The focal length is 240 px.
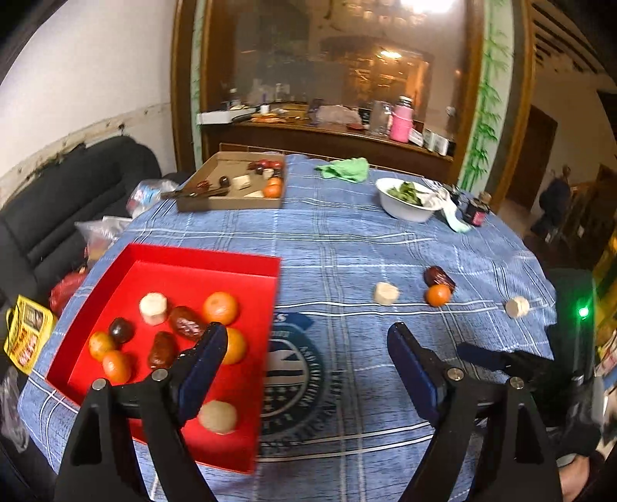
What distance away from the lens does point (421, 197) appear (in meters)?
0.48

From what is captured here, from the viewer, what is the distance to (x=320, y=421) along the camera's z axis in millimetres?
169

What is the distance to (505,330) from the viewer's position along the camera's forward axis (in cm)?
24.5

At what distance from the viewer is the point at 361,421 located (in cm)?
16.9

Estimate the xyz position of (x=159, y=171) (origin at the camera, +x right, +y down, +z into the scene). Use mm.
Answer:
(-849, -507, 1091)

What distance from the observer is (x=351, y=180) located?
1.970 ft

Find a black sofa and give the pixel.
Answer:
(57, 200)

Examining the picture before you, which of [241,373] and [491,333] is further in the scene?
[491,333]

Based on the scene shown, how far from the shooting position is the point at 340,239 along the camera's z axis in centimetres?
37.5

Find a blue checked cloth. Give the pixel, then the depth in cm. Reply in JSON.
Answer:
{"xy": [346, 239], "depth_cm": 37.7}

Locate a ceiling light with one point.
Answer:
[420,3]

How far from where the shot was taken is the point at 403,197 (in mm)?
436

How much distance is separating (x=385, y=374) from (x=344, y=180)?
50.9cm

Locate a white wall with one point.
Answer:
(77, 77)

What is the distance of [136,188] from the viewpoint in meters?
0.76

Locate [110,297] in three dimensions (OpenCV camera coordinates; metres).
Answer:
(-0.263, 0.050, 0.232)

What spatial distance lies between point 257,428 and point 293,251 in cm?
23.5

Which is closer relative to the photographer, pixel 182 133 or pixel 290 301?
pixel 290 301

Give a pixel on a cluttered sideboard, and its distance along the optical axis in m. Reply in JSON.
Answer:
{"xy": [328, 134], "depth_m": 0.834}

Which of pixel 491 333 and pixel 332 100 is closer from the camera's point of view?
pixel 491 333

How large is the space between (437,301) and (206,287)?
0.29 metres

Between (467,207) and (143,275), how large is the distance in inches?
27.50
